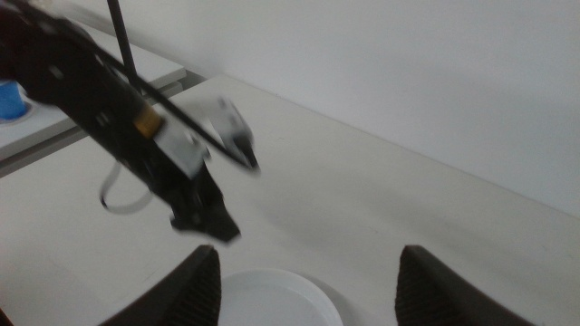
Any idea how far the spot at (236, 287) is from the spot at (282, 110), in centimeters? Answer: 41.5 centimeters
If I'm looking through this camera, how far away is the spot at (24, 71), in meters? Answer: 0.294 meters
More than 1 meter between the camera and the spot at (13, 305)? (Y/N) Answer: N
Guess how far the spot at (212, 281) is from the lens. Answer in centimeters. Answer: 10.5 centimeters
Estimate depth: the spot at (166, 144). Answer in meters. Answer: 0.365 meters
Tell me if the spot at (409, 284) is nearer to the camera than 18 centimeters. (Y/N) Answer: Y
